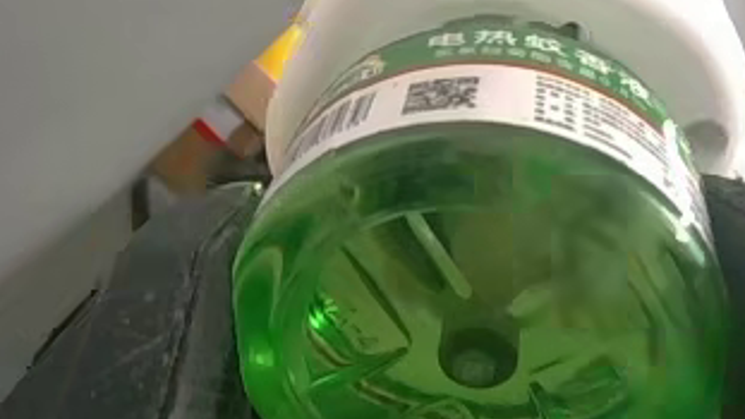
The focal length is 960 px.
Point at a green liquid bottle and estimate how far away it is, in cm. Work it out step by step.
Location: (480, 310)
Opposite edges: (235, 276), (719, 276)
Size in the image = 719 - 235 = 484 px
True size: about 4.1 cm
Depth = focal length * true size / size in the image = 960 * 4.1 / 484 = 8.1 cm
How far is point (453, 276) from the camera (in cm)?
8.1
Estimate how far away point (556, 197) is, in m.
0.076
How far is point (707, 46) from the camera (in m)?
0.109
